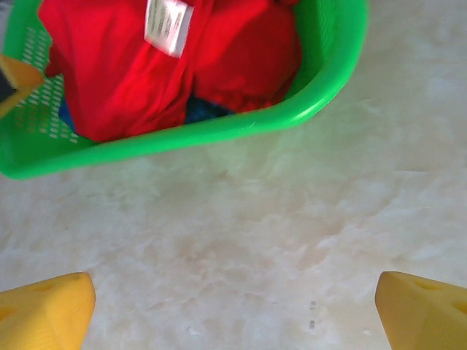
For the fingertips to be even with the basket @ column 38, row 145, the arm must advance 23.3cm.
Lining my fingers up with the basket takes a sideways move of 21.7cm to the left.
